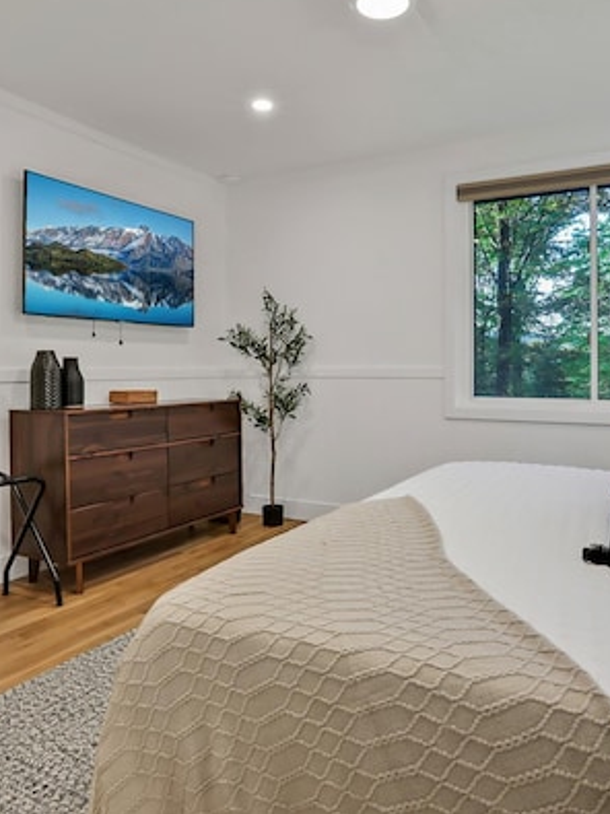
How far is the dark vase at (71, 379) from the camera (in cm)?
302.7
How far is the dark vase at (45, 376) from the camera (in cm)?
293.0
